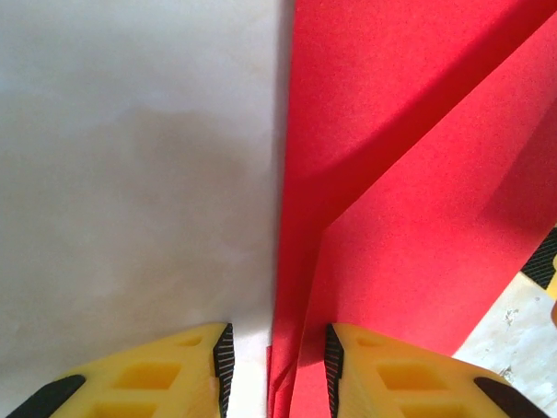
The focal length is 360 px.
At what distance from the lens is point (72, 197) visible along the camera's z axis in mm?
66

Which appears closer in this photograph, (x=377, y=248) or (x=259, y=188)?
(x=259, y=188)

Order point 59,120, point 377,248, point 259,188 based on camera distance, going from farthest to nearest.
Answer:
point 377,248, point 259,188, point 59,120

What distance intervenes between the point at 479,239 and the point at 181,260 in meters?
0.095

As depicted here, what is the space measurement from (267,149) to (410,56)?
40 mm

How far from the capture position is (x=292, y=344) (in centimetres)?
10.2

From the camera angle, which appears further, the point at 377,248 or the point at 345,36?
the point at 377,248

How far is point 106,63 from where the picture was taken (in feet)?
0.198

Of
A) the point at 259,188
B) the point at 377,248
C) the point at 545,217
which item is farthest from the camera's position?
the point at 545,217

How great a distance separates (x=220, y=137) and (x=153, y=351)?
1.79 inches

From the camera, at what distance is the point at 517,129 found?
4.26 inches

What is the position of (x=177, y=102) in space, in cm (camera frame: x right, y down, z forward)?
(-1.9, -2.0, 6.7)

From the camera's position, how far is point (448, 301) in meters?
0.123

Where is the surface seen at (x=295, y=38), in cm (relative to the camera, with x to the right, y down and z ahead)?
(0.3, -3.3, 7.1)

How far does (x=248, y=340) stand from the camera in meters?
0.096

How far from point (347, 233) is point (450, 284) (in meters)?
0.051

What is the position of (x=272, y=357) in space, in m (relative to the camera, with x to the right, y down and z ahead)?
(-0.002, 0.041, 0.101)

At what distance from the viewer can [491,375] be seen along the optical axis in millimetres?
65

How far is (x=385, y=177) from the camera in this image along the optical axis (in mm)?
94

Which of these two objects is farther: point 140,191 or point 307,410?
point 307,410

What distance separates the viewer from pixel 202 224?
7.8 centimetres

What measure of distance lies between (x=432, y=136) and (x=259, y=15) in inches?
2.19

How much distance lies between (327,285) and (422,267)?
0.114 ft
